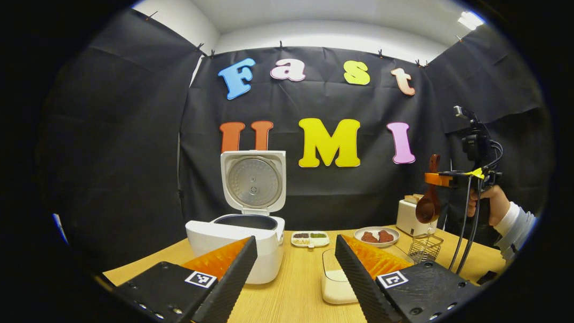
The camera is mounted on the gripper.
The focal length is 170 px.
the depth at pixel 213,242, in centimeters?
29.0
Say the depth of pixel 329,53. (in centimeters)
88.1
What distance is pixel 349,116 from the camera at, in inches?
33.6
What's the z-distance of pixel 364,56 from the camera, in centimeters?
85.9
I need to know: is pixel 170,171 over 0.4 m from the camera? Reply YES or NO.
YES
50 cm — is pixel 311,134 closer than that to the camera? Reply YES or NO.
NO
